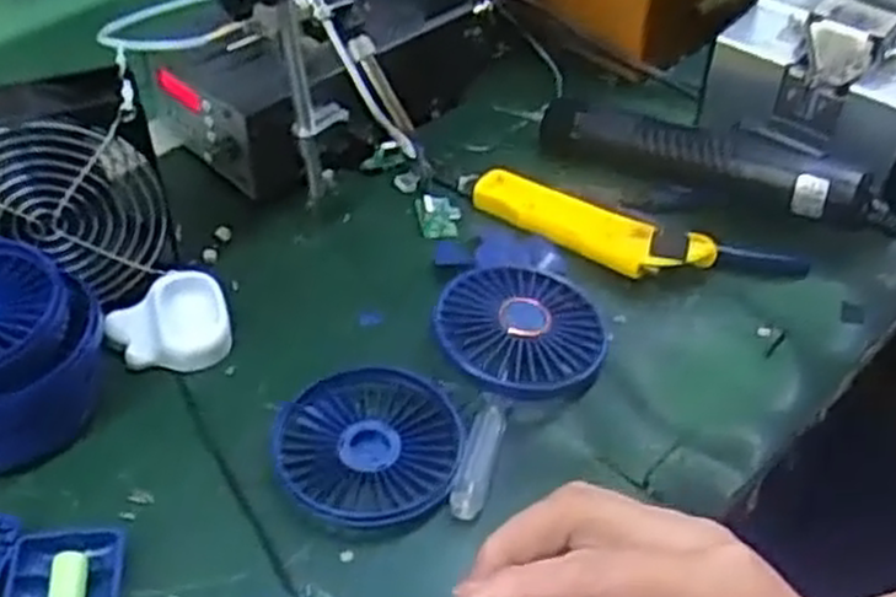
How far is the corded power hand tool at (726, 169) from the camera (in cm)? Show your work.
Opposite edges: (542, 116), (872, 201)
Real size across the view ≈ 20.2 cm
Size in pixels = √((872 − 542)² + (201 − 116)²) = 341 px
Focal length ≈ 990 px
Depth = focal length × real size ÷ size in pixels = 990 × 20.2 ÷ 341 = 58.6 cm
